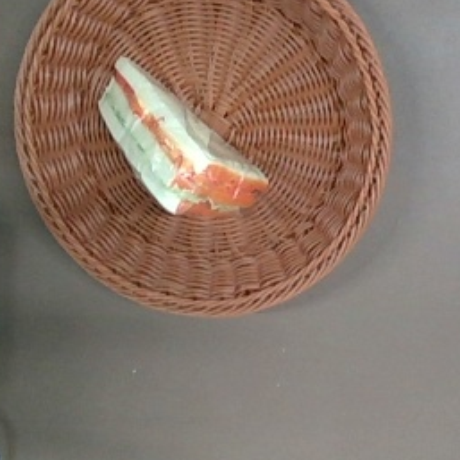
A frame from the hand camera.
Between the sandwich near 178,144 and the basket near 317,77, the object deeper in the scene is the basket.
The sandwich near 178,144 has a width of 63 mm.
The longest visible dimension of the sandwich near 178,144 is 144 mm.
